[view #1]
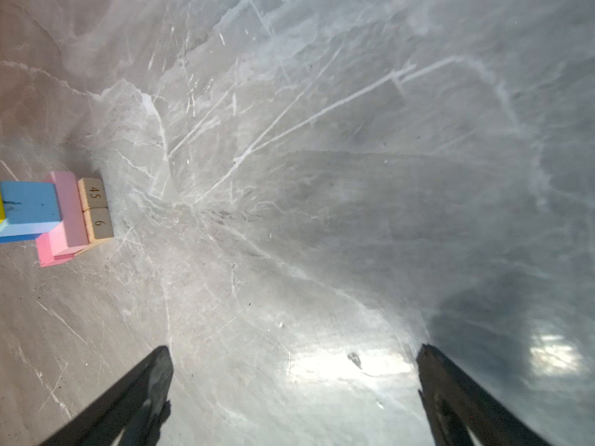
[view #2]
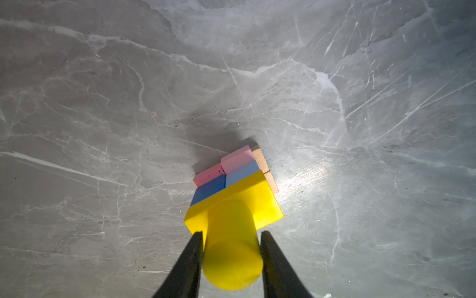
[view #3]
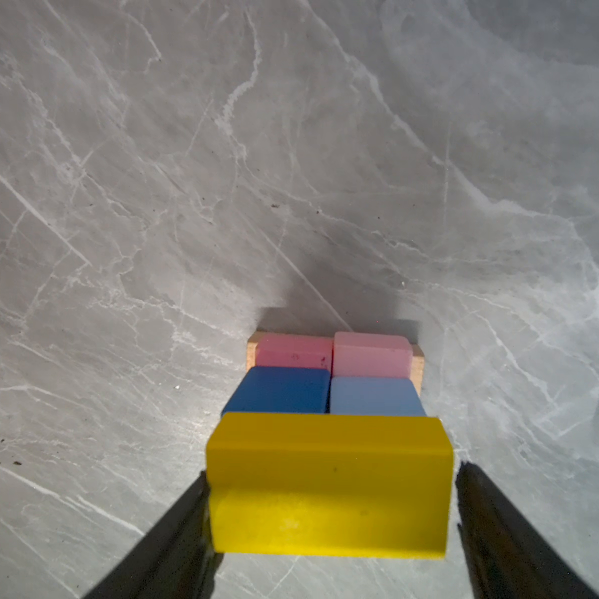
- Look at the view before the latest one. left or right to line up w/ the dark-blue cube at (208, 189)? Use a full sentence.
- To center on the dark-blue cube at (208, 189), the arm must translate left.
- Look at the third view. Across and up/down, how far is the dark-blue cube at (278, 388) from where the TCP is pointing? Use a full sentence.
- The lateral and vertical move bringing the gripper in line with the dark-blue cube at (278, 388) is 1.9 centimeters left and 1.1 centimeters up.
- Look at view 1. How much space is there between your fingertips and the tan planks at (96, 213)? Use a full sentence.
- Measured from the fingertips, the tan planks at (96, 213) are 20.7 centimeters away.
